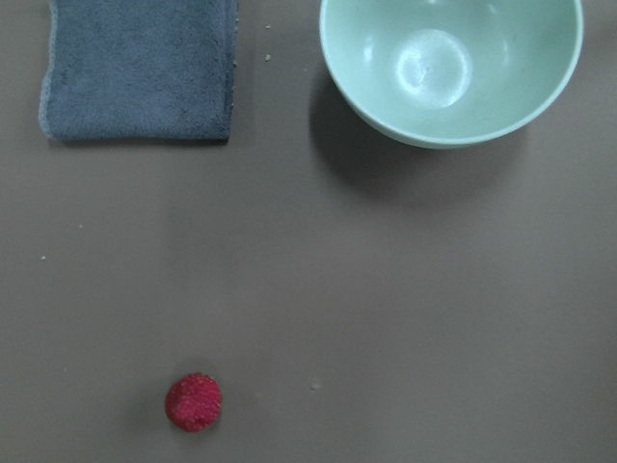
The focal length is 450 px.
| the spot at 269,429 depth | 0.268 m |
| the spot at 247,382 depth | 0.272 m |
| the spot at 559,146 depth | 0.275 m |
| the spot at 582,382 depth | 0.258 m |
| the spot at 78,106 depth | 0.285 m |
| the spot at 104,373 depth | 0.279 m |
